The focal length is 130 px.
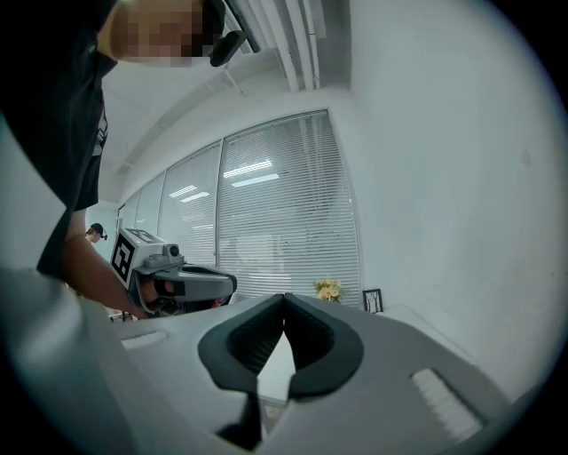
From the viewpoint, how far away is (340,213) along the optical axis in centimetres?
86.0

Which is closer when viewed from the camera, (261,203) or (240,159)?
(261,203)

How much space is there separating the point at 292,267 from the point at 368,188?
752 mm

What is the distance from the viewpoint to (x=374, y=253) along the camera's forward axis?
757 millimetres

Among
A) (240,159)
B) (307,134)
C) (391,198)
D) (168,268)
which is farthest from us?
(240,159)

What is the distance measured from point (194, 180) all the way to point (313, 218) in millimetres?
1300

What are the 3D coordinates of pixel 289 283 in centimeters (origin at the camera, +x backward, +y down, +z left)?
(-87.8, 39.6, -3.4)

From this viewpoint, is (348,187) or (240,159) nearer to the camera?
(348,187)

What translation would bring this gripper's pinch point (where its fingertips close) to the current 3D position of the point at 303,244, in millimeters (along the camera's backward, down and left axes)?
(-787, 79, -130)

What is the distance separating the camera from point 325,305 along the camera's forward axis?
3.34 inches

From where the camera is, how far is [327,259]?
841 millimetres

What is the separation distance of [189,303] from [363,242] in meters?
0.903

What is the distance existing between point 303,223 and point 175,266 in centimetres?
80.5

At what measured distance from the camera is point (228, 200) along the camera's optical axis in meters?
1.098

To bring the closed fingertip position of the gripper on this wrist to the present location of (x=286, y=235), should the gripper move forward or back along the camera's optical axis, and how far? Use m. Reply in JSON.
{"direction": "forward", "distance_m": 0.825}

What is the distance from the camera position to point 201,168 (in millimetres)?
1260

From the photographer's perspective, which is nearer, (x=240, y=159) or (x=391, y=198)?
(x=391, y=198)

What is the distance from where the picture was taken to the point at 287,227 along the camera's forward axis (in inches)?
36.89

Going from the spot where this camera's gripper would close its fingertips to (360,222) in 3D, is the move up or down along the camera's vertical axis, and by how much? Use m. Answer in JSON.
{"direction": "up", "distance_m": 0.071}

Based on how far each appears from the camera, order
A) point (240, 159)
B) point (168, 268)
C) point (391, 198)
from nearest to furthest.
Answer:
point (168, 268), point (391, 198), point (240, 159)

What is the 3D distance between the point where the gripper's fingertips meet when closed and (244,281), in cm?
97.9

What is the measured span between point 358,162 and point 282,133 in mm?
701

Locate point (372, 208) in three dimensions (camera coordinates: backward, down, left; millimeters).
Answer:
(-795, -113, -580)

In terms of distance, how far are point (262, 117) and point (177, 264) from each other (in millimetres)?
1511

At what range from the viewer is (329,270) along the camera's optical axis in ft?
2.714

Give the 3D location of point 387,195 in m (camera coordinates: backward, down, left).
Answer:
(-0.772, -0.200, -0.697)

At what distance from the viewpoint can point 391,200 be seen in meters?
0.761
